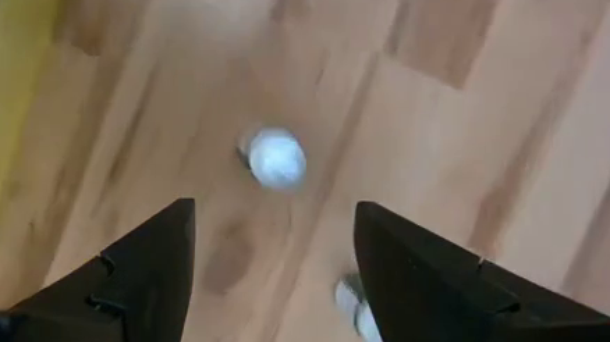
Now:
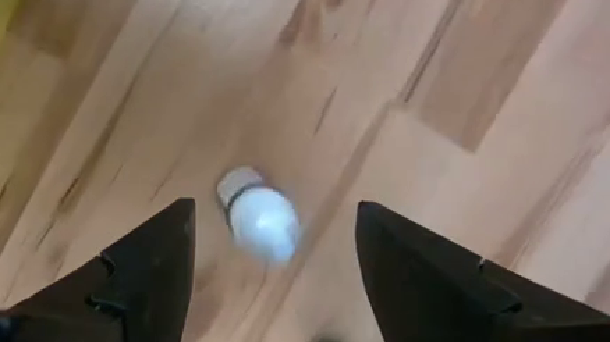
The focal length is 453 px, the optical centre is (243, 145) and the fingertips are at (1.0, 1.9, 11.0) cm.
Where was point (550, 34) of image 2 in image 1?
out of view
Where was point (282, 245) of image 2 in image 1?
[302, 186]
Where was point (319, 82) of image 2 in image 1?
[312, 44]
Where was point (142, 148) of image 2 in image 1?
[169, 121]
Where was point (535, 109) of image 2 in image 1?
[512, 44]
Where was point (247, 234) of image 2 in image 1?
[269, 180]
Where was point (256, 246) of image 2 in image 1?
[279, 189]
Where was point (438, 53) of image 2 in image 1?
[413, 6]
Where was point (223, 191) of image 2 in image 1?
[242, 147]
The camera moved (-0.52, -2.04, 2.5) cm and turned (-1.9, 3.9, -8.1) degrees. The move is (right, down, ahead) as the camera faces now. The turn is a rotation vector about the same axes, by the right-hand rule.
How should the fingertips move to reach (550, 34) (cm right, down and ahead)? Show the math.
Match in image 1: out of view, so can't triangulate
Depth by eye ≈ 16.8 cm
Right of the camera ≈ 11.6 cm
Down from the camera ≈ -4.2 cm
From the fingertips = (right, down, depth) - fingertips = (11.6, -4.2, 16.8) - (1.0, 1.9, 11.0) = (10.6, -6.1, 5.8) cm
Between the fingers? no
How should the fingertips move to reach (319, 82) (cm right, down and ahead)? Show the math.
Match in image 1: (312, 44)
Lens distortion: small
With the camera's turn undone = (312, 44) rotated by (1.9, -3.9, 8.1) degrees = (296, 38)
Disparity in y = 38 - 82 = -44 px
Pixels from centre = 38 - 145 = -107 px
Depth = (focal length × move down - pixels from centre × move ahead) / disparity = (453 × (-2.04) - (-107) × 2.5) / (-44) = (-924.12 - (-267.5)) / (-44) = -656.62 / (-44) = 14.9 cm
Right of the camera = (x - centre x) × depth / focal length = (319 - 243) × 14.9 / 453 = 2.5 cm
Down from the camera = (y - centre y) × depth / focal length = (82 - 145) × 14.9 / 453 = -2.1 cm
From the fingertips = (right, down, depth) - fingertips = (2.5, -2.1, 14.9) - (1.0, 1.9, 11.0) = (1.5, -4.0, 3.9) cm
Between the fingers? no
